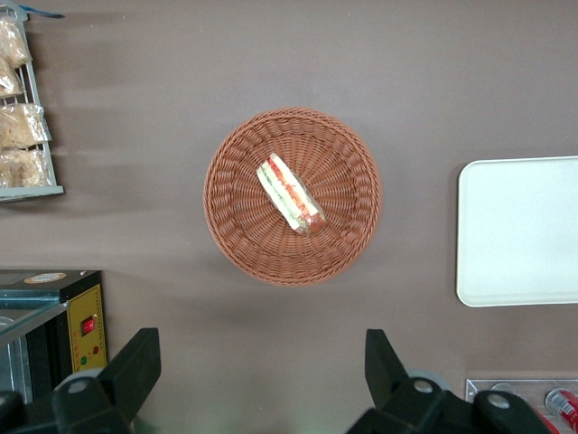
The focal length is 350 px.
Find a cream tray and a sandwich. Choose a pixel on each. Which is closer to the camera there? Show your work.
Cream tray: pixel (520, 231), depth ≈ 62.5 cm
Sandwich: pixel (289, 192), depth ≈ 53.3 cm
Depths: 53.3 < 62.5
Answer: sandwich
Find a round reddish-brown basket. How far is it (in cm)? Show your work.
Position in the image: (227, 227)
Opposite edges: (230, 260), (355, 134)
Size in pixels = √((355 − 230)² + (260 − 134)²) = 177 px
Physical size ≈ 29.2 cm
Depth = focal length × physical size ÷ size in pixels = 350 × 29.2 ÷ 177 = 57.7 cm
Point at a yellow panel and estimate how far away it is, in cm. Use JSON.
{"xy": [80, 325], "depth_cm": 58.9}
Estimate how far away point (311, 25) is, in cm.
58.9
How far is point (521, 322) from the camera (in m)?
0.650
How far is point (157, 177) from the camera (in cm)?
63.3
